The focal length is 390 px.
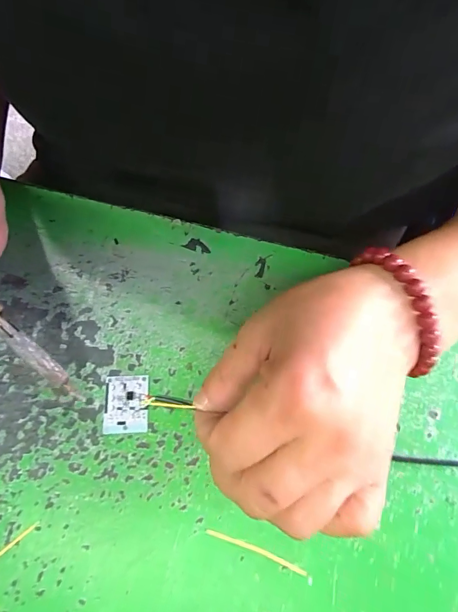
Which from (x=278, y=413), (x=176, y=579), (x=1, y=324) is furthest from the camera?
(x=176, y=579)

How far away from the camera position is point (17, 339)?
171 millimetres

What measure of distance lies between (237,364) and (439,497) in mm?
139

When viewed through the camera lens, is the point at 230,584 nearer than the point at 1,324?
No

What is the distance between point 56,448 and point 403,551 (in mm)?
192

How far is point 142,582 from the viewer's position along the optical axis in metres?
0.19

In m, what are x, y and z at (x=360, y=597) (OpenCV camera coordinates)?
(0.066, 0.146, 0.198)

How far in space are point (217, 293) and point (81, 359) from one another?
0.09 meters

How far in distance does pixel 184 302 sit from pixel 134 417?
7.5 cm

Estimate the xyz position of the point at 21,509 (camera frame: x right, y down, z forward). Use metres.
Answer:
(-0.109, 0.106, 0.200)

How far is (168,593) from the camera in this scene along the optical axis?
192 millimetres

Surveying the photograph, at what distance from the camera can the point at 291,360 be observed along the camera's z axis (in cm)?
15.1

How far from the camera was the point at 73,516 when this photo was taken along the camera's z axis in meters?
0.20

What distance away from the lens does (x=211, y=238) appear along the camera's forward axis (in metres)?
0.27

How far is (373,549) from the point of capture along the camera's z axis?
204 millimetres

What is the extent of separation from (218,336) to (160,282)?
0.05 metres

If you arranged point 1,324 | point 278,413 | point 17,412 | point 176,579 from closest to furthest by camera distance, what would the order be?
point 278,413, point 1,324, point 176,579, point 17,412

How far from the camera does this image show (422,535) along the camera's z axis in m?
0.21

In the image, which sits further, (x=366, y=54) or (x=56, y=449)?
(x=56, y=449)

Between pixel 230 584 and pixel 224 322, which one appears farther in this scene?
pixel 224 322

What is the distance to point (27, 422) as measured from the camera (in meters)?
0.21

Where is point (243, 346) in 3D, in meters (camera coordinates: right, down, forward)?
(0.007, 0.019, 0.183)
